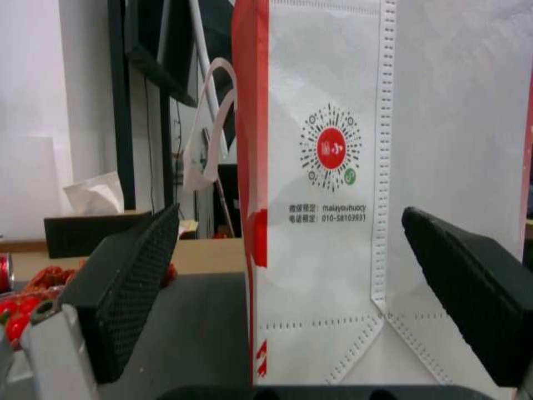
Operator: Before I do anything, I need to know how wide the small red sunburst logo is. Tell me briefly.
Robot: Looks like 0.039 m.
